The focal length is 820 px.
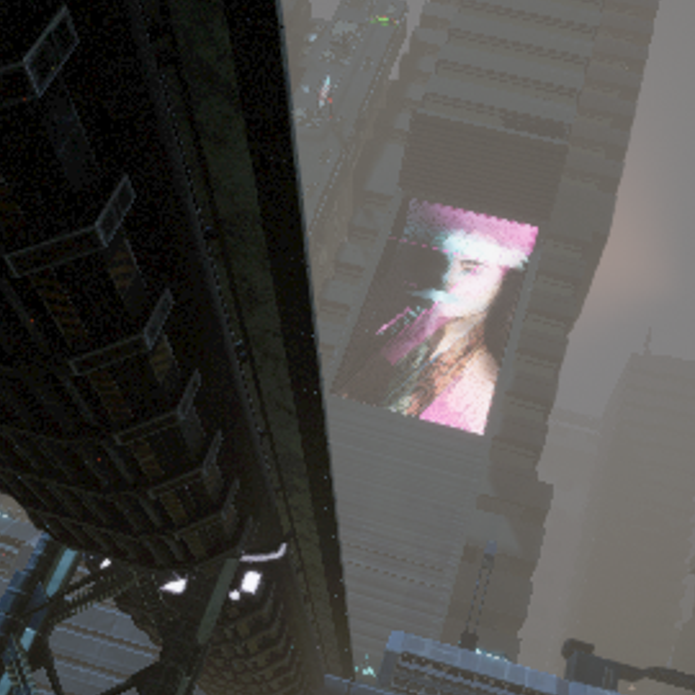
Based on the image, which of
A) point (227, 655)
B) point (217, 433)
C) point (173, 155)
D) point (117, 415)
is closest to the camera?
point (173, 155)

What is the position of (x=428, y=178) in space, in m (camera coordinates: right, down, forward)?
(4.95, -9.72, 50.02)

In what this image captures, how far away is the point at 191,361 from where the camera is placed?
882 cm

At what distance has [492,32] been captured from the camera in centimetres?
5354

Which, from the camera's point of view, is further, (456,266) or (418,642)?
(456,266)

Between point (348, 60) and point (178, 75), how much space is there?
180ft

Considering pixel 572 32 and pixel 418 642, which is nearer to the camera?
pixel 418 642

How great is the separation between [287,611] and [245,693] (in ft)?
14.3

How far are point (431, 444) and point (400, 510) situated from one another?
397 centimetres

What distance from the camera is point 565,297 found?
162ft

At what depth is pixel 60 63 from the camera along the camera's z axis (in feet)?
17.4

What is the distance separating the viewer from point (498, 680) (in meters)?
24.6

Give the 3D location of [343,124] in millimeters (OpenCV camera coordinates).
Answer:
(-58, -14215, 56026)

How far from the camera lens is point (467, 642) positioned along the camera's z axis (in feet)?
89.9

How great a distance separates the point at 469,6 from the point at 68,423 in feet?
174

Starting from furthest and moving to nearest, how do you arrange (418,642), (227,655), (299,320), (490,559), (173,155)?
(490,559)
(418,642)
(227,655)
(299,320)
(173,155)

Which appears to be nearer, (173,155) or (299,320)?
(173,155)

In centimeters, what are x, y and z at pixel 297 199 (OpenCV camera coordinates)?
(-41, -124, 740)

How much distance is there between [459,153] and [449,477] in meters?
20.0

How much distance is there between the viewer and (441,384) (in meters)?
65.1

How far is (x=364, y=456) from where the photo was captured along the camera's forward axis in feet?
134

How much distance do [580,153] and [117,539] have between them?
51.0m

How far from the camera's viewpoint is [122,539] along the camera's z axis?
11.0 meters
